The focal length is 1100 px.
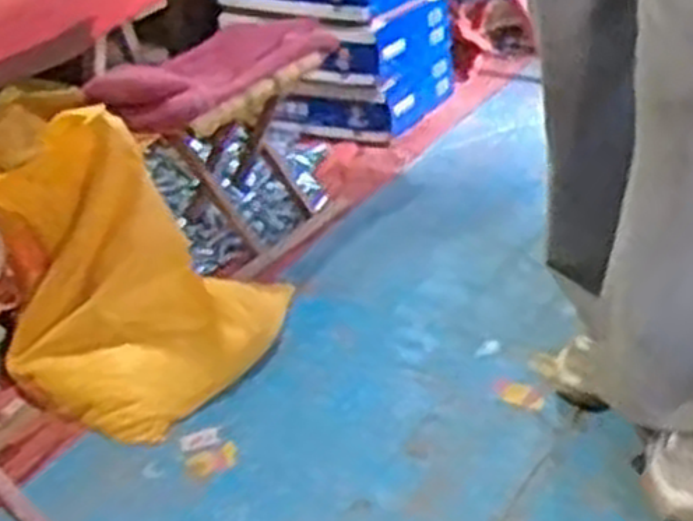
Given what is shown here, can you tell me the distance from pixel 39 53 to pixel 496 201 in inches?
32.24

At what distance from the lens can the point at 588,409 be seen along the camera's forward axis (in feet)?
4.619

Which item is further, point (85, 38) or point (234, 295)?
point (85, 38)

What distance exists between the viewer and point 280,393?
4.975ft

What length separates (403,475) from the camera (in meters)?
1.387

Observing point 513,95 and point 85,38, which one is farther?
point 513,95

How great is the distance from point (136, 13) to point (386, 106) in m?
0.497

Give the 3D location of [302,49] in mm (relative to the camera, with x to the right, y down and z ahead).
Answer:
(-70, -335, 1739)

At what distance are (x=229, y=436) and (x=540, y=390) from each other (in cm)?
41.4

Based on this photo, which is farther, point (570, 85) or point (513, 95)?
point (513, 95)

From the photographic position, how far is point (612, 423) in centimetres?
137.3

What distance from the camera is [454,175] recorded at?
1.988 metres

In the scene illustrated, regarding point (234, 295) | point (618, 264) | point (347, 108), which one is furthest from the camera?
point (347, 108)

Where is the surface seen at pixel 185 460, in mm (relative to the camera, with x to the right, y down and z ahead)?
(-203, 252, 1406)

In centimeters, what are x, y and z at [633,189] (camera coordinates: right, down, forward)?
(32.7, -8.1, 123.0)

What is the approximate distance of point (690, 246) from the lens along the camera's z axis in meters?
1.175

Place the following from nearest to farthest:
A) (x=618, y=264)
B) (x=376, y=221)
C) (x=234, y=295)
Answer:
(x=618, y=264)
(x=234, y=295)
(x=376, y=221)

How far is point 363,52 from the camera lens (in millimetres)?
2088

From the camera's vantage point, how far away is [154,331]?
58.21 inches

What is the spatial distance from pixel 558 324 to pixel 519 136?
1.750 ft

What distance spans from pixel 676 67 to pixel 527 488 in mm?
543

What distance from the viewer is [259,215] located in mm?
1864

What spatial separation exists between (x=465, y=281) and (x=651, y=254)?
1.779 ft
